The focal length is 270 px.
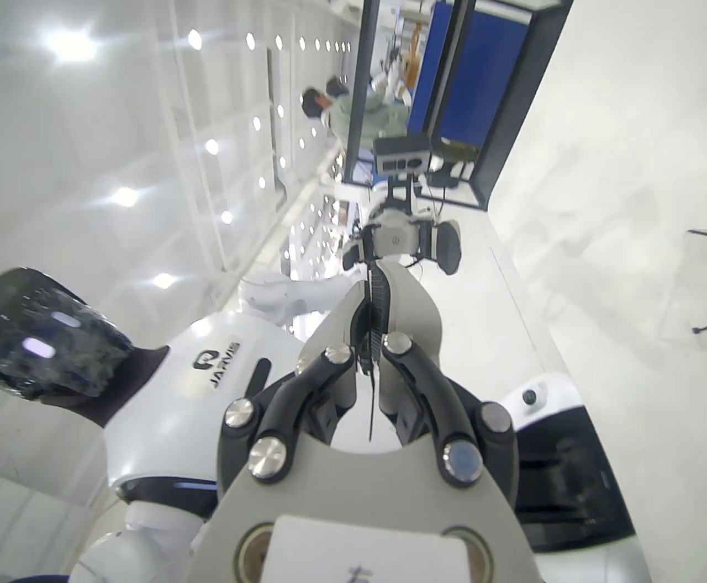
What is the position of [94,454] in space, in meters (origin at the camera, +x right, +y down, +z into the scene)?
(-2.949, 1.913, 2.588)

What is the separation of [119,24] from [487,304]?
449.1 cm

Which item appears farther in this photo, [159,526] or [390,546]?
[159,526]

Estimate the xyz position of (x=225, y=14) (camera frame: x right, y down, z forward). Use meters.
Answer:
(-2.024, -3.961, 3.575)

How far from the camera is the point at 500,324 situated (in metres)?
1.600

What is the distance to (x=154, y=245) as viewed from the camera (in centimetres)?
352.5

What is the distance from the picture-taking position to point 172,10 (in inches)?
112.00

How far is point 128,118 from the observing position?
278.3cm

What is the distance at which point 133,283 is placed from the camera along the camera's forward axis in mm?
3341

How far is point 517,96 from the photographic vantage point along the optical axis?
4.003 feet

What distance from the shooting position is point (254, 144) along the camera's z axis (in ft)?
16.501

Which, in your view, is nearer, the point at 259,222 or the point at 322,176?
the point at 259,222

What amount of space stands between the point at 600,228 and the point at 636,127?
119 mm

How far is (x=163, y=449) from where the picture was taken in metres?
0.307

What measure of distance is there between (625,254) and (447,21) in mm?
1652

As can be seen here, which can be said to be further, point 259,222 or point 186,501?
point 259,222

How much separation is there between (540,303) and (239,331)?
0.471m
